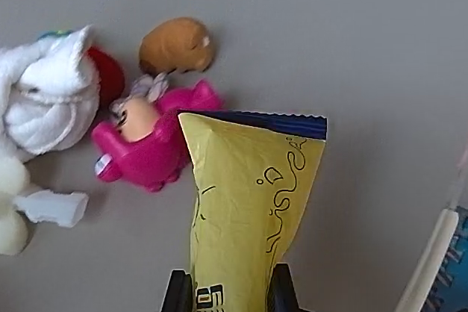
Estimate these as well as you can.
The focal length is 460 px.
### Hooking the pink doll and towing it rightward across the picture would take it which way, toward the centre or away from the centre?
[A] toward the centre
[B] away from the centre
A

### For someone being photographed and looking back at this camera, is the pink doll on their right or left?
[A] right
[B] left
A

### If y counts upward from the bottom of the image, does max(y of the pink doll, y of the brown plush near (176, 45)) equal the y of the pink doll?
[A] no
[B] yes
A

